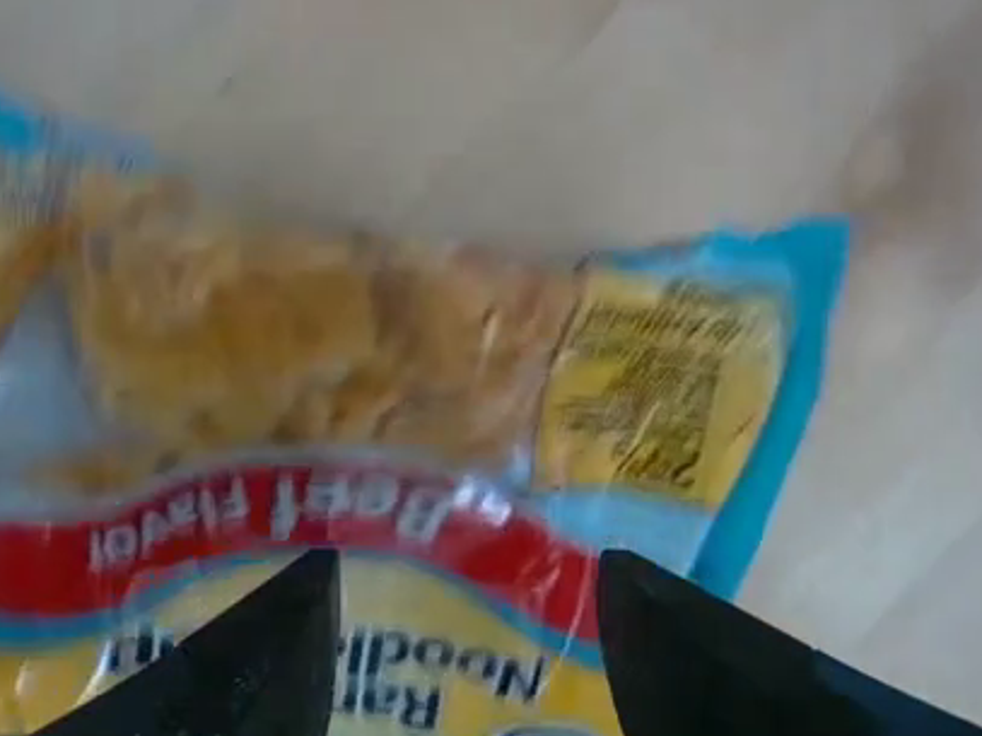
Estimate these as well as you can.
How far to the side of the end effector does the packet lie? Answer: 39 mm left.
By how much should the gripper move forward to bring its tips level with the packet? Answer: 16 mm.
